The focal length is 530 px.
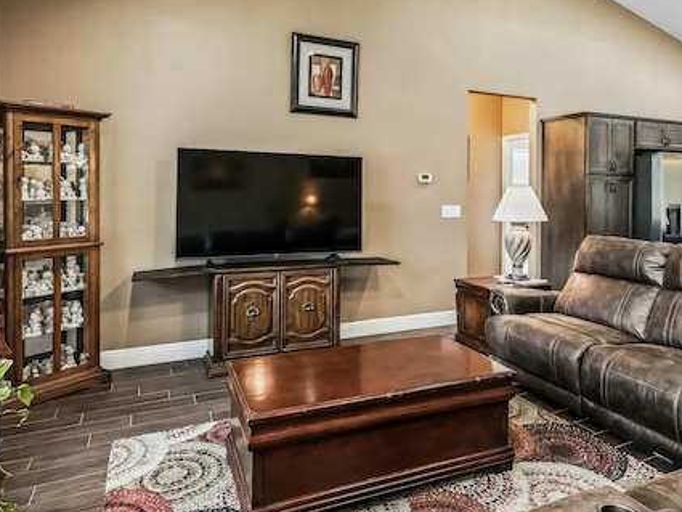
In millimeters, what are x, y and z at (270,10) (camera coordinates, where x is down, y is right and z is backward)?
(-2040, -573, -4372)

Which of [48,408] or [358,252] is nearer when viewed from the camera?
[48,408]

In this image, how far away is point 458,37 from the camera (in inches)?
198

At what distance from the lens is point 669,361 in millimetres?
2438

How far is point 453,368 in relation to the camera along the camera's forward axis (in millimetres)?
2450

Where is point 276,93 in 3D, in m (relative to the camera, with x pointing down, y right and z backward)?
(-1.37, -0.53, -4.47)

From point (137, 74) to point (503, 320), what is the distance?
3.20 meters

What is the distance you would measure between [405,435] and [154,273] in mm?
2444

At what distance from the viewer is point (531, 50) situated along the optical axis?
534 cm

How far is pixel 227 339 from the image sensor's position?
3993 millimetres

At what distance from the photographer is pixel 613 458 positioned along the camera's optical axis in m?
2.49

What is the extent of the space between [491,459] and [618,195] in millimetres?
4137

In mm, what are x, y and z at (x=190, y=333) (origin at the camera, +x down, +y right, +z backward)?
(602, -1175, -4426)

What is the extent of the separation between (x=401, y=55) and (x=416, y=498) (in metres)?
3.89

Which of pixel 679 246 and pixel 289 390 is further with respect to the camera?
pixel 679 246

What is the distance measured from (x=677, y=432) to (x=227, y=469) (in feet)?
6.68

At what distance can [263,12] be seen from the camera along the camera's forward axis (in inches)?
172

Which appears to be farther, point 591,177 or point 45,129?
point 591,177

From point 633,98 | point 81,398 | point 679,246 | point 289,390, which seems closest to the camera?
point 289,390

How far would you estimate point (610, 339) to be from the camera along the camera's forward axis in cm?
286

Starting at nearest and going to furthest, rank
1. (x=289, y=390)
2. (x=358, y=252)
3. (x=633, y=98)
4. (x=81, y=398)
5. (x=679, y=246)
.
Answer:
(x=289, y=390) → (x=679, y=246) → (x=81, y=398) → (x=358, y=252) → (x=633, y=98)

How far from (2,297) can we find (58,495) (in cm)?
147

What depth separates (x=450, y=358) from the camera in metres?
2.60
